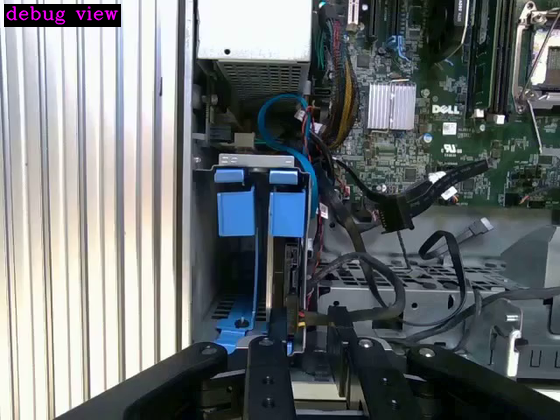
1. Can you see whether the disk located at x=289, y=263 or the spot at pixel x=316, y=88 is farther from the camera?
spot at pixel x=316, y=88
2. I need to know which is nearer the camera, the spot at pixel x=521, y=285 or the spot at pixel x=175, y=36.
spot at pixel x=521, y=285
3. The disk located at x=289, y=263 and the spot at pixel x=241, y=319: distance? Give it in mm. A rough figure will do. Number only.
64
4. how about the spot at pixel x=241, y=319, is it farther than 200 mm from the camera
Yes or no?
Yes
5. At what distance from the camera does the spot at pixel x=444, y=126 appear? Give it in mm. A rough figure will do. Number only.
330
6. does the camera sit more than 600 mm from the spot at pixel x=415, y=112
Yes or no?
No
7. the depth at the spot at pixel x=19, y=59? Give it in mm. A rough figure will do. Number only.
351
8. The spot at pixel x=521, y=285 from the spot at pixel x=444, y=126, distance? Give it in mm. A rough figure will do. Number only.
157
